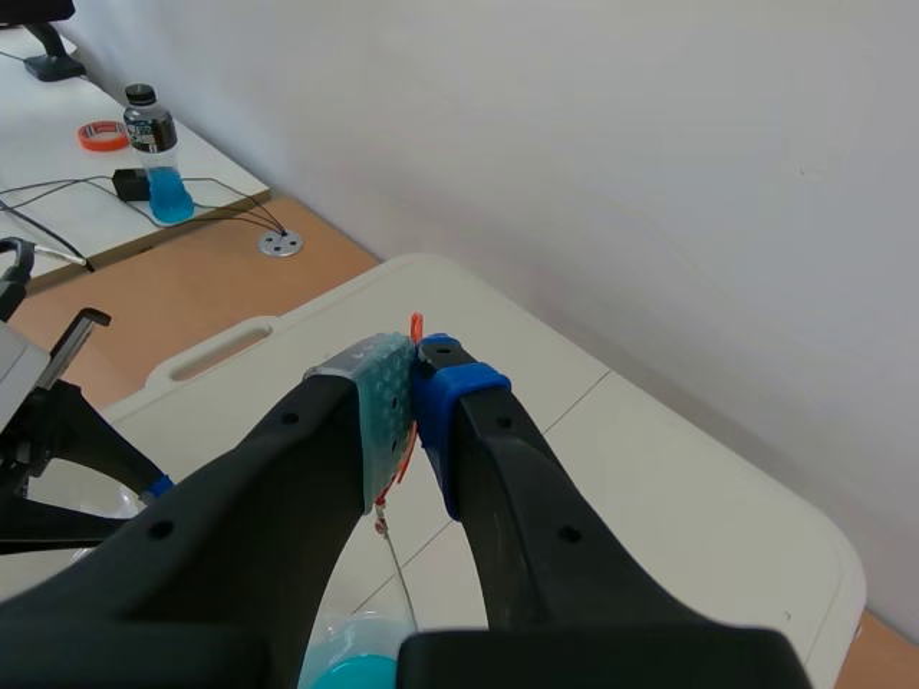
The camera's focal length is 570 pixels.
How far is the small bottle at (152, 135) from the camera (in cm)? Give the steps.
Real size ~ 22.7 cm
Opposite edges: (137, 83), (179, 222)
Size in pixels = sqrt((179 - 137)**2 + (222 - 83)**2) = 145 px
Depth = focal length * real size / size in pixels = 570 * 22.7 / 145 = 89.2 cm
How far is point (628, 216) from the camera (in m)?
0.628
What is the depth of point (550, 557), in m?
0.063
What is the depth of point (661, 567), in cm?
43.6
